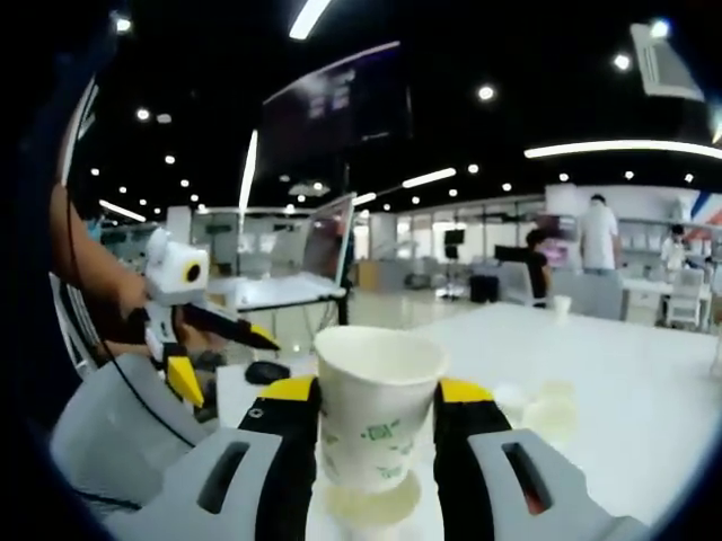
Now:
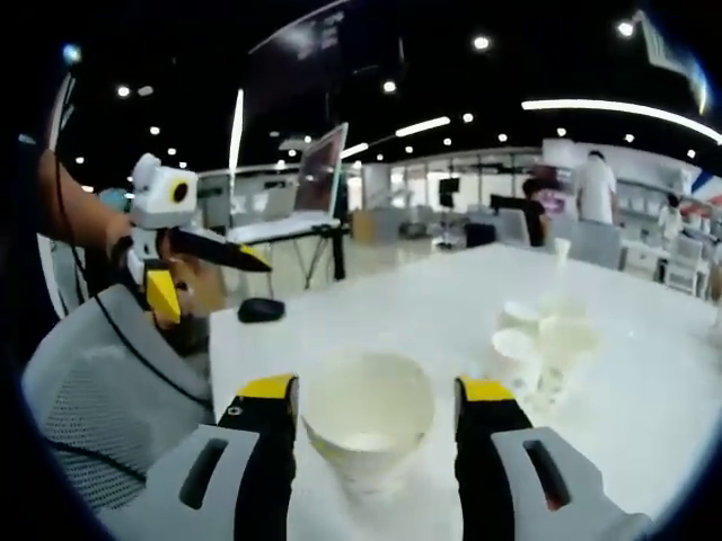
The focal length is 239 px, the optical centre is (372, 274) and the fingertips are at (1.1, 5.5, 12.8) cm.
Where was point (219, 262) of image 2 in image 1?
[231, 338]
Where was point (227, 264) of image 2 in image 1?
[239, 341]
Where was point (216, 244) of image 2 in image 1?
[228, 321]
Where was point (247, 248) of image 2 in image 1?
[257, 325]
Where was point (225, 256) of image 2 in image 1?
[236, 333]
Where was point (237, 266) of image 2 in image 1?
[248, 343]
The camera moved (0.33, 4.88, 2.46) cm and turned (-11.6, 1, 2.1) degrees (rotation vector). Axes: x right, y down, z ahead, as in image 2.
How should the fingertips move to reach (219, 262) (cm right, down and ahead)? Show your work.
Match in image 1: (231, 338)
Lens distortion: too large to triangulate
Estimated depth ≈ 25.5 cm
Right of the camera ≈ -19.2 cm
Down from the camera ≈ -1.6 cm
From the fingertips = (right, down, depth) − fingertips = (-19.2, -1.6, 25.5) − (1.1, 5.5, 12.8) = (-20.3, -7.1, 12.7) cm
If I closed now, would that point be between the fingertips? no
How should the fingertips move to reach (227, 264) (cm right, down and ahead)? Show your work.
Match in image 1: (239, 341)
Lens distortion: too large to triangulate
Estimated depth ≈ 26.1 cm
Right of the camera ≈ -18.3 cm
Down from the camera ≈ -1.3 cm
From the fingertips = (right, down, depth) − fingertips = (-18.3, -1.3, 26.1) − (1.1, 5.5, 12.8) = (-19.4, -6.8, 13.3) cm
If I closed now, would that point be between the fingertips? no
